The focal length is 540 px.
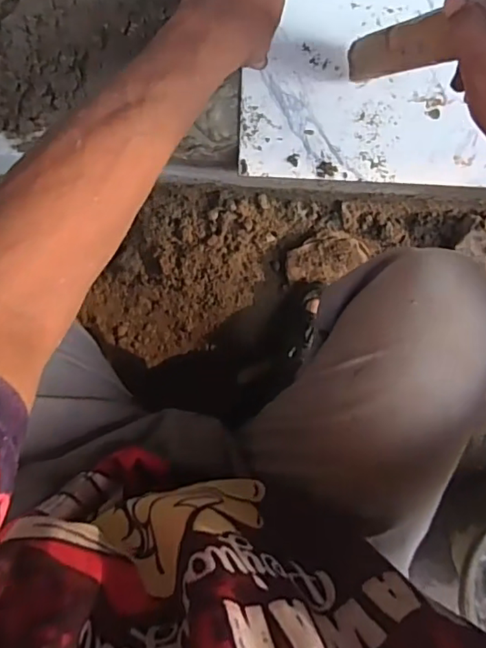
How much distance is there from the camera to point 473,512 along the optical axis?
83.1 centimetres

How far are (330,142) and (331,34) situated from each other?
0.105 meters

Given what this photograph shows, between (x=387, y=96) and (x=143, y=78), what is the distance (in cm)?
26.4

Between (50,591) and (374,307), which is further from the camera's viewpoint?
(374,307)

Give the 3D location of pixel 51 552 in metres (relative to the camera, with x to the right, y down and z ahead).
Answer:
(-0.086, 0.099, 0.294)

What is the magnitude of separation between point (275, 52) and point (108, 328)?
438 millimetres

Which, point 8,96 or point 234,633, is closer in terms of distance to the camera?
point 234,633

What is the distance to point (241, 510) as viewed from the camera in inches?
15.90

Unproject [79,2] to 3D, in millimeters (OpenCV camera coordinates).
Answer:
(-147, -290, 447)

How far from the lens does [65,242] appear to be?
0.885 feet

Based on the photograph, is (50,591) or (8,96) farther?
(8,96)

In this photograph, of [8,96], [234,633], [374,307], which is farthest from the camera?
[8,96]

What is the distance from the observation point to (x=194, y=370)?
77.3 centimetres

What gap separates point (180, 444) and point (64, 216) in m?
0.272

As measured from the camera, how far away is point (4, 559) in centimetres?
29.3

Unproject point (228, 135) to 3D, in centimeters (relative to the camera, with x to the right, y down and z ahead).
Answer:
(-1.3, -17.8, 47.6)

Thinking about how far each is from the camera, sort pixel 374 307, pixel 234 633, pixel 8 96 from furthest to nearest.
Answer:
pixel 8 96
pixel 374 307
pixel 234 633

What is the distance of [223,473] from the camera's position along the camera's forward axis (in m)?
0.494

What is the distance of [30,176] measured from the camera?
0.272m

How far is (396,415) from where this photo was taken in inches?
15.39

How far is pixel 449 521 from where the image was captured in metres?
0.845

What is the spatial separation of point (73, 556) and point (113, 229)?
159 millimetres

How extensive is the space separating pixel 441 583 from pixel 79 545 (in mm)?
698
